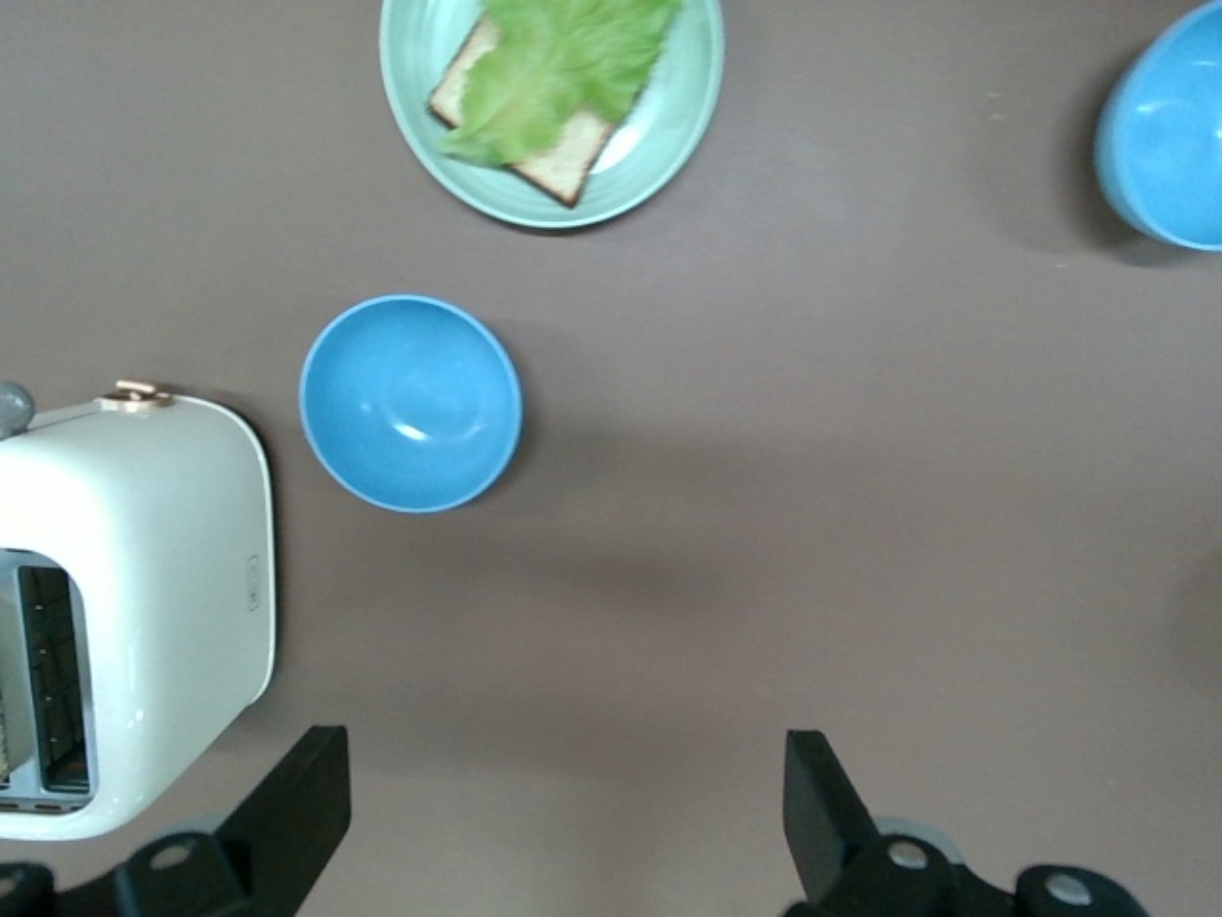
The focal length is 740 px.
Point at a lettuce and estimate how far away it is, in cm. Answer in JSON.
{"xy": [566, 56], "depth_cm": 42.7}
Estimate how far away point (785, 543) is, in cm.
52.5
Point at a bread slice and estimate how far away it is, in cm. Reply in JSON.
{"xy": [558, 170], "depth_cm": 45.0}
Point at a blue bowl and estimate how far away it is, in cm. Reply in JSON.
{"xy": [409, 386], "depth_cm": 48.8}
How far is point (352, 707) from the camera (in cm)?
55.9
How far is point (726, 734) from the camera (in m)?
0.561
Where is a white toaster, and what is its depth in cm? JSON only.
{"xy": [138, 562], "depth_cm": 37.7}
